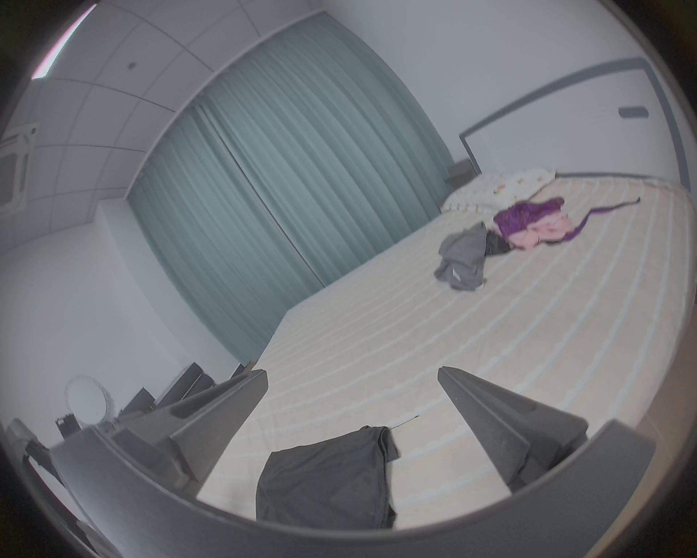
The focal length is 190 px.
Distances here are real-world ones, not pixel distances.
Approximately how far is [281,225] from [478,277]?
1625 mm

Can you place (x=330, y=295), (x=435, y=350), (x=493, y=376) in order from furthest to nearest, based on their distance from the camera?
(x=330, y=295) > (x=435, y=350) > (x=493, y=376)

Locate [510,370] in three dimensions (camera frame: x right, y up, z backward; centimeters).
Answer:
(29.5, -16.5, -25.4)

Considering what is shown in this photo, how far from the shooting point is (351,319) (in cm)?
79.8

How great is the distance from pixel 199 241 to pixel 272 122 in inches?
55.65

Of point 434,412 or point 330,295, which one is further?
point 330,295

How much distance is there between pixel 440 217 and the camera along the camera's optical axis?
49.61 inches

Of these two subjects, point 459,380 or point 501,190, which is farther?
point 501,190

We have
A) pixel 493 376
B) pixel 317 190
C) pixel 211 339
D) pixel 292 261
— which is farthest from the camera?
pixel 211 339

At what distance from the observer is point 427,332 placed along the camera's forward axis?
474 millimetres

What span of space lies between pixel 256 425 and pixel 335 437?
0.352 metres

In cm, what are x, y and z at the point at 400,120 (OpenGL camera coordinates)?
(46.7, 141.6, -133.4)

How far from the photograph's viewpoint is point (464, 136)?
106.5 cm

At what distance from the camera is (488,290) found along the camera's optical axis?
44.9 cm

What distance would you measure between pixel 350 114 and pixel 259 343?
2.613 metres

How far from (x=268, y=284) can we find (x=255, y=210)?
740 millimetres

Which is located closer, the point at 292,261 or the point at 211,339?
the point at 292,261

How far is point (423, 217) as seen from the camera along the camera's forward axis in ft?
5.350

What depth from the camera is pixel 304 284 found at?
6.069ft

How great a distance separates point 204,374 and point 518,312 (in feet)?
8.691

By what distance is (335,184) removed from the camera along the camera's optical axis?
1540 millimetres

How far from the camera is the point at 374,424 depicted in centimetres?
33.4

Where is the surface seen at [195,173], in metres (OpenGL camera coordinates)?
(-1.578, 1.096, -1.444)
